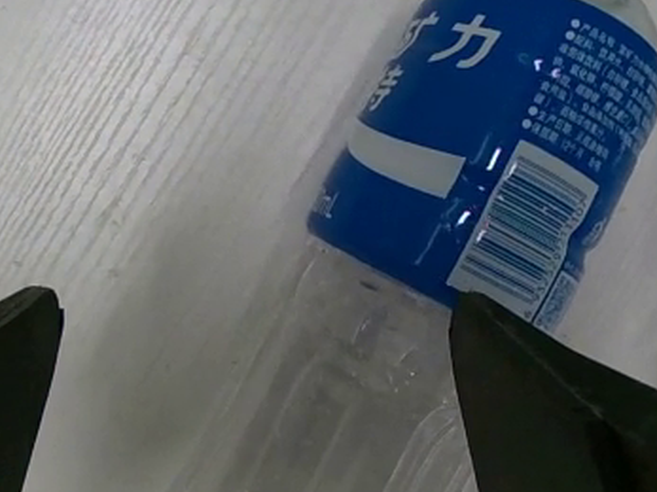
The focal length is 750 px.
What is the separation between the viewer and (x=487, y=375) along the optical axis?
126mm

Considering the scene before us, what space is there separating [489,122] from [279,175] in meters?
0.070

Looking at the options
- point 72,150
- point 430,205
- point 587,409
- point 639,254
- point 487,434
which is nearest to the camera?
point 587,409

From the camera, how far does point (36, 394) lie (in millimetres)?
138

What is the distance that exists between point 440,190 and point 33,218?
0.114 meters

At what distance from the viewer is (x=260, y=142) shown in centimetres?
20.5

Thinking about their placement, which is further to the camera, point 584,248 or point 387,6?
point 387,6

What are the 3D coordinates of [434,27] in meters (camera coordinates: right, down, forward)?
(0.024, -0.050, 0.170)

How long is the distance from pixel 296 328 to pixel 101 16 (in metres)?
0.102

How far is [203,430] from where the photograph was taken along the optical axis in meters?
0.212

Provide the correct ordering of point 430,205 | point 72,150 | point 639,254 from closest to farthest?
point 430,205 → point 72,150 → point 639,254

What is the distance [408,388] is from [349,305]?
30 mm

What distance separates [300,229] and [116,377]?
6.7 centimetres

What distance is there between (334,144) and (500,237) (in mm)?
67

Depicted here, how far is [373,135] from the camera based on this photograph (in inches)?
6.56

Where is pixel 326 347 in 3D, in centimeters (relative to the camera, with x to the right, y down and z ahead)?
(-0.1, 2.9, 21.3)

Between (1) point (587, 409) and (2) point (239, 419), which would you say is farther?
(2) point (239, 419)

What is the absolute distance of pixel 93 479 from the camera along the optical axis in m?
0.210

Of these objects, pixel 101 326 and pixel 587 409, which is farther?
pixel 101 326

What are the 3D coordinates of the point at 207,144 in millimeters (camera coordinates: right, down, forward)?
(-34, -28, 203)

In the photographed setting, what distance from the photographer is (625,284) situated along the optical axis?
0.726ft

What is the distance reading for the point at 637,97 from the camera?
164mm

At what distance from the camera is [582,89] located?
157 millimetres
